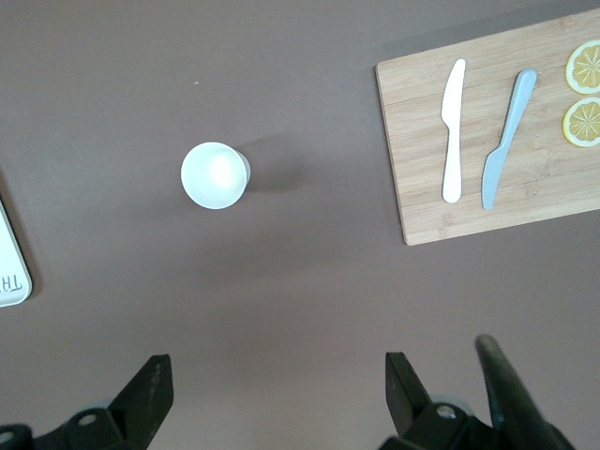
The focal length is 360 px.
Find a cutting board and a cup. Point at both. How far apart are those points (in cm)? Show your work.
Cutting board: at (550, 175), depth ≈ 45.6 cm
Cup: at (216, 171), depth ≈ 47.0 cm
Offset across the image ≈ 42.7 cm
Depth offset = 47.0 - 45.6 = 1.4 cm
Straight-line distance = √(offset across the image² + depth offset²) = √(42.7² + 1.4²) = 42.7 cm
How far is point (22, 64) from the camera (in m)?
0.472
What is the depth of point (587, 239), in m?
0.484
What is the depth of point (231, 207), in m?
0.500
